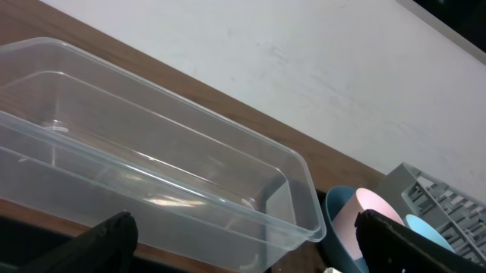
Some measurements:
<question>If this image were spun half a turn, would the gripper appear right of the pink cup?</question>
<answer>yes</answer>
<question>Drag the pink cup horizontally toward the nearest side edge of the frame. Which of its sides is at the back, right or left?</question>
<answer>left</answer>
